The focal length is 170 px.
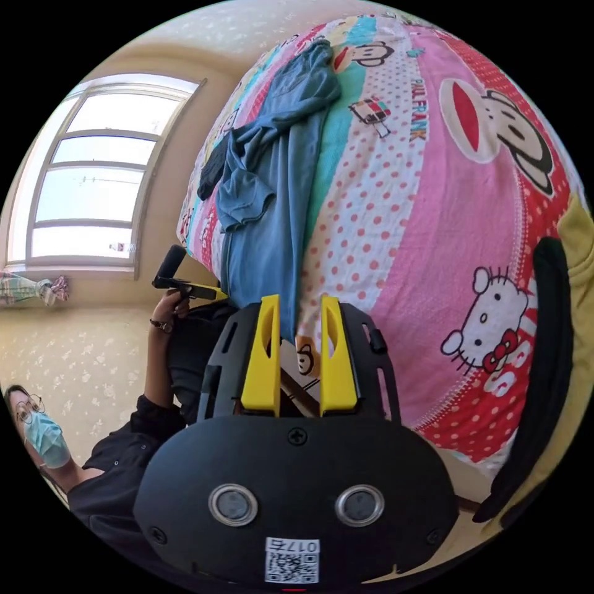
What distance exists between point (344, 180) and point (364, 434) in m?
0.228

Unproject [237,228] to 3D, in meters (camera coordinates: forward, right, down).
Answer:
(0.293, -0.111, -0.139)

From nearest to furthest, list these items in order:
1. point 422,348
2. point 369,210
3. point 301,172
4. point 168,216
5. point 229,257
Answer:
point 422,348 < point 369,210 < point 301,172 < point 229,257 < point 168,216

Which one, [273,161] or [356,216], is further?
[273,161]

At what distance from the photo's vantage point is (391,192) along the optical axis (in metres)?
0.134

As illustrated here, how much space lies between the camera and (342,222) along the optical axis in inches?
6.74

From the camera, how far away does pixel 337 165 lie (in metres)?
0.174

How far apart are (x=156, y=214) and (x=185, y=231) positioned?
0.739 meters

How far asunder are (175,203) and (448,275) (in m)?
1.590

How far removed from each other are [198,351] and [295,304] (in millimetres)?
311

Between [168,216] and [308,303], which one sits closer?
[308,303]

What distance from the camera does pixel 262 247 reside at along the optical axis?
9.85 inches

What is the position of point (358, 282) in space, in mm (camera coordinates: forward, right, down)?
(156, 57, -20)

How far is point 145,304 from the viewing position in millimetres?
1146

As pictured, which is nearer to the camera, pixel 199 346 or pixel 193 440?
pixel 193 440

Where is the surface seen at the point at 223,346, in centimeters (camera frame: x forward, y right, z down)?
(8.2, -3.8, 2.2)

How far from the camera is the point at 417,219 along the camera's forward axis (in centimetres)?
11.8

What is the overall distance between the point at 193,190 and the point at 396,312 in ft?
3.144

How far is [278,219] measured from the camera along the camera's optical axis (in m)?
0.213

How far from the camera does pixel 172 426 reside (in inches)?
11.83

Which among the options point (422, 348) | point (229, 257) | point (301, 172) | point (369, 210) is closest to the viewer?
point (422, 348)

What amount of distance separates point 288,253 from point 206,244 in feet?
1.113

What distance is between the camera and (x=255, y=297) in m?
0.268
